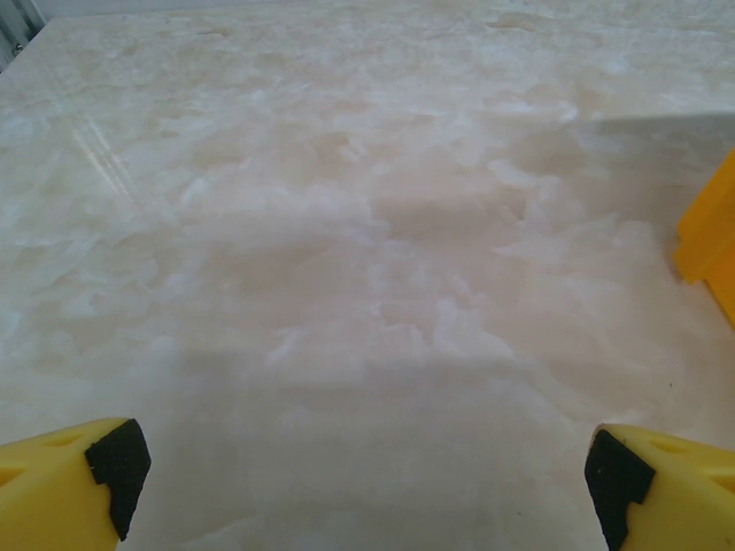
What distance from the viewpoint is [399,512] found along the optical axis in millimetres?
134

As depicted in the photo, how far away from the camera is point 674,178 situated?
0.689ft

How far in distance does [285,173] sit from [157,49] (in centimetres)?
18.3

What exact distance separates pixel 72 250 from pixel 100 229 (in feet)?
0.052

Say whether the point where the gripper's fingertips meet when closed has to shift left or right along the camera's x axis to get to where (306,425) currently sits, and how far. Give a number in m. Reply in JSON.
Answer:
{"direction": "left", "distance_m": 0.019}

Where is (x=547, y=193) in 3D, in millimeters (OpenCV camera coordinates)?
(87, -40, 210)

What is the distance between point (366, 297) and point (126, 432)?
10.8 centimetres

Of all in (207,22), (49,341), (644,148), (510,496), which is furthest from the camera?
(207,22)

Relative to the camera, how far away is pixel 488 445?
144 mm

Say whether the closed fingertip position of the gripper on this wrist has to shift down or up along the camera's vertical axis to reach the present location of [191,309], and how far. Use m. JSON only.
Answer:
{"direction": "up", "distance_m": 0.022}

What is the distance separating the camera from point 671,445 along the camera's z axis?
0.259 feet

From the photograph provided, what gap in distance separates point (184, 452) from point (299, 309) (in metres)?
0.065

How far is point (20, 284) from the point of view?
199 mm

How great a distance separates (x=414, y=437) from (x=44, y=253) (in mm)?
188

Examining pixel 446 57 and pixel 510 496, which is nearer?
pixel 510 496

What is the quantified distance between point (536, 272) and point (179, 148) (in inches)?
7.81

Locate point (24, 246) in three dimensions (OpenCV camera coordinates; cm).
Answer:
(-16.0, -1.6, 21.3)

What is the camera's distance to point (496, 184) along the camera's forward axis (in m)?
0.216

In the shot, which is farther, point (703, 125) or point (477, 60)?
point (477, 60)

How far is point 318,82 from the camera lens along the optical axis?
0.282 metres

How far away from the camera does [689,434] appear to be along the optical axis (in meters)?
0.141

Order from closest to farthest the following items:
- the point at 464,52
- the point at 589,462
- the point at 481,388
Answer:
the point at 589,462, the point at 481,388, the point at 464,52

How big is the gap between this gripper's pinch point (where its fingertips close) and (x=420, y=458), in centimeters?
5.8

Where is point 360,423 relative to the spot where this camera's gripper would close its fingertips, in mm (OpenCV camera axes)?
(-1, 14, 58)

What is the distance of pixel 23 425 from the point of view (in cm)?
15.9

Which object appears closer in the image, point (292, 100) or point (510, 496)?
point (510, 496)

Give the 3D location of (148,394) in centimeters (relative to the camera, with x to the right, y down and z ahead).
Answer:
(-7.7, 4.2, 16.3)
